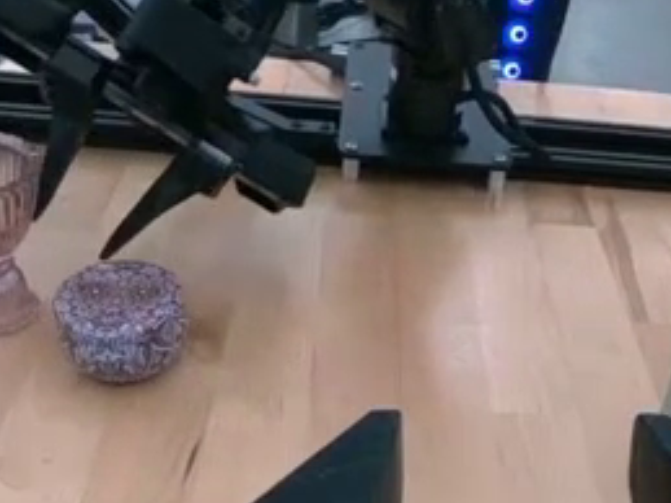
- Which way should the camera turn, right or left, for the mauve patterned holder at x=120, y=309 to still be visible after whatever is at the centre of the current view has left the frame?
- Left
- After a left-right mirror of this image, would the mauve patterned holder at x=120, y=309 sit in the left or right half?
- Right
